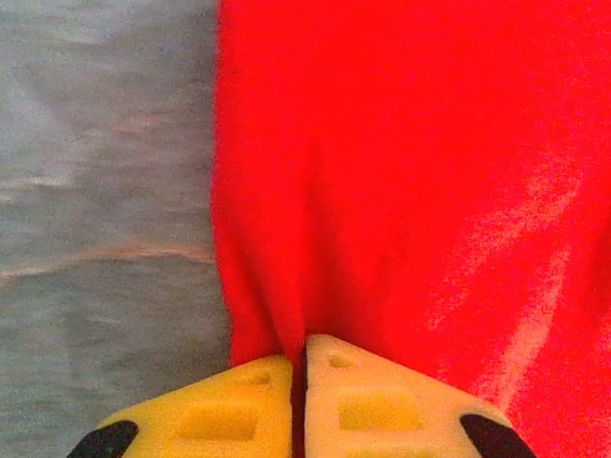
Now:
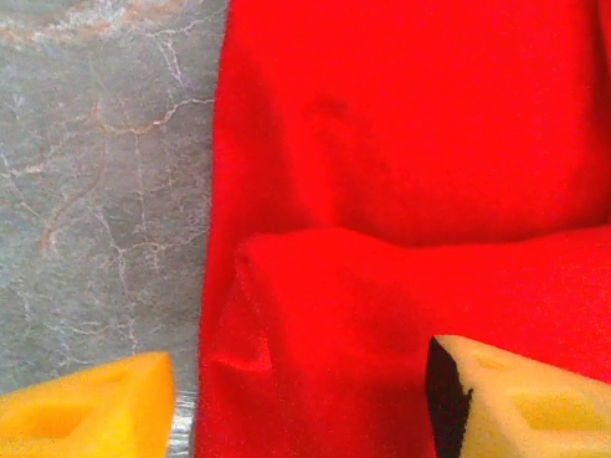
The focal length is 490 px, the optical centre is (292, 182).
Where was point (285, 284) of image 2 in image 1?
moved
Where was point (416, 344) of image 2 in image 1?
moved
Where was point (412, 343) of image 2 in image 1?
moved
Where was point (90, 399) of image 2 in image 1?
on the gripper
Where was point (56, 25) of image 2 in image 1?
out of view
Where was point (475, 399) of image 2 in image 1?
on the gripper
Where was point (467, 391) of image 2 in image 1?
on the gripper
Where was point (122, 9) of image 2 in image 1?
out of view
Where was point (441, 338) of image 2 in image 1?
on the gripper
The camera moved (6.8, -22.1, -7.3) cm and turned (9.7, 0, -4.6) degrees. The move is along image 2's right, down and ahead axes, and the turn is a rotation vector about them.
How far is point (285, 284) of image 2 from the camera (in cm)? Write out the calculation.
In image 1: it moved, so can't triangulate
Estimated depth ≈ 10.9 cm
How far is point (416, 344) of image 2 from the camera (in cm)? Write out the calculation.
In image 1: it moved, so can't triangulate
Estimated depth ≈ 10.0 cm
